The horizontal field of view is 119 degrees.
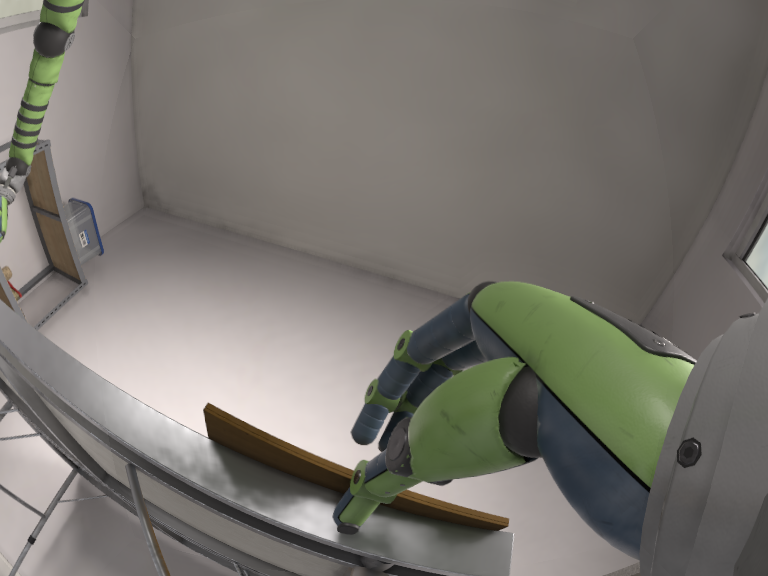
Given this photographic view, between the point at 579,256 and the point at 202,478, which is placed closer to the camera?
the point at 202,478

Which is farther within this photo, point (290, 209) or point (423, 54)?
point (290, 209)

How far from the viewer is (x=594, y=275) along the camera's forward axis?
205.3 cm

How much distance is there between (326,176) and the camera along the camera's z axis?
2.138m

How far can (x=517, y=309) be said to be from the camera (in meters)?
0.094

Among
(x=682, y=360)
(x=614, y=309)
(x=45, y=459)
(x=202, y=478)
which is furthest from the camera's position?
(x=614, y=309)

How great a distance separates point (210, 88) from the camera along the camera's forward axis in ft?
6.348

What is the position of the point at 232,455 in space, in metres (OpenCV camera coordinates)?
(-0.087, 0.096, 0.185)

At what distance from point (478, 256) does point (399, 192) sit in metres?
0.618

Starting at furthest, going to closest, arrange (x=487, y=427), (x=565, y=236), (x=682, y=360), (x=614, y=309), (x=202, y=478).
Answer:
(x=614, y=309), (x=565, y=236), (x=202, y=478), (x=487, y=427), (x=682, y=360)

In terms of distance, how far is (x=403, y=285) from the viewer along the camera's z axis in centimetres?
242.0

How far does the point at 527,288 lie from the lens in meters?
0.104

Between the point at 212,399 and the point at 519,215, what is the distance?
1870 millimetres

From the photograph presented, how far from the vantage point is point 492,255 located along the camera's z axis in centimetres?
217.2

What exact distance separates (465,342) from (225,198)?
8.631ft

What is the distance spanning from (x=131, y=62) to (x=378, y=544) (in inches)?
121.70

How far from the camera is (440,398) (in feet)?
0.304

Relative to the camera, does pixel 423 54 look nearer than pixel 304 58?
Yes

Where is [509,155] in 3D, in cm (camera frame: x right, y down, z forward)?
(66.7, -70.4, 179.7)

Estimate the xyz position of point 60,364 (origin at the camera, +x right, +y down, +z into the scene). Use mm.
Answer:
(-237, 56, 193)

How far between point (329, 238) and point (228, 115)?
1062 millimetres

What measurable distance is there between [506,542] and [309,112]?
215.3 centimetres

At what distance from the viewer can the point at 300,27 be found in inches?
63.93
